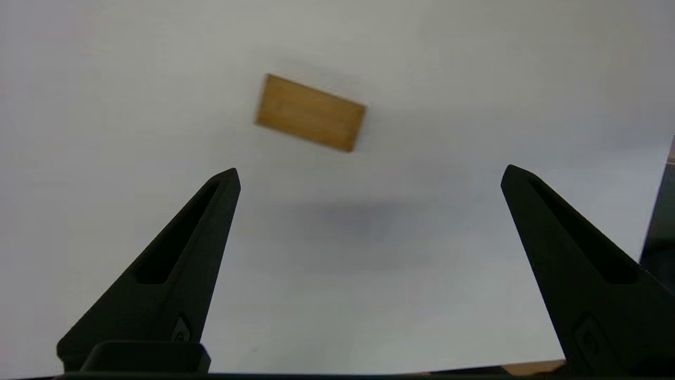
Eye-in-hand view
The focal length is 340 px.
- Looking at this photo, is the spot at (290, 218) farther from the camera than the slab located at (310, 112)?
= Yes
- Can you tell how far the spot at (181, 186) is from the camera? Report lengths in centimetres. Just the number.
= 22.2
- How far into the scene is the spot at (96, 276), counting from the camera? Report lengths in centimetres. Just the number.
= 22.8
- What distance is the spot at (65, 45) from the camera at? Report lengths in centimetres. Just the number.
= 19.5
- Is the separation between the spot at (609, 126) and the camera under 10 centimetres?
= No
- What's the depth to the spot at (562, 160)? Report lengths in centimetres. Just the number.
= 24.8
